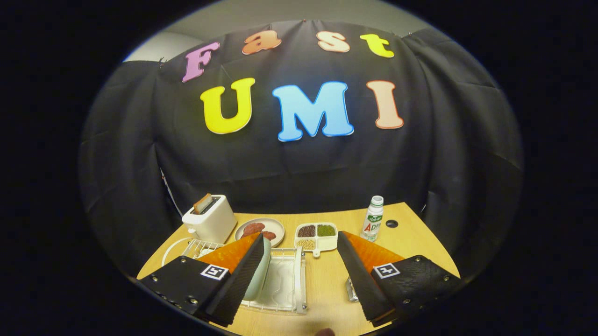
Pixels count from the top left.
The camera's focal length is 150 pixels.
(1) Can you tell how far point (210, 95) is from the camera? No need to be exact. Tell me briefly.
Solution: 57 centimeters from the camera.
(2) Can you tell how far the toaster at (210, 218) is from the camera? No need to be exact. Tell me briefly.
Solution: 43 centimeters from the camera.
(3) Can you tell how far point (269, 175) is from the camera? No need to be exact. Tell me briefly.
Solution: 72 centimeters from the camera.
